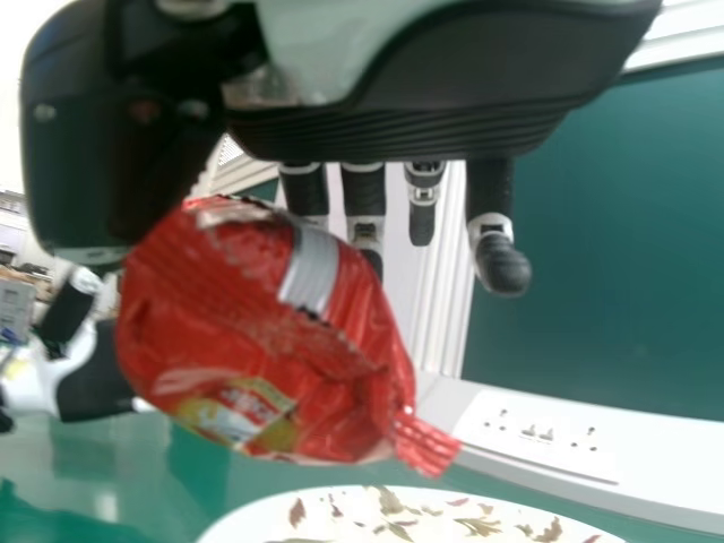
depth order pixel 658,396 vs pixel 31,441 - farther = pixel 658,396
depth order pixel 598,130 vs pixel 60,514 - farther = pixel 598,130
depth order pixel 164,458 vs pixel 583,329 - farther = pixel 583,329
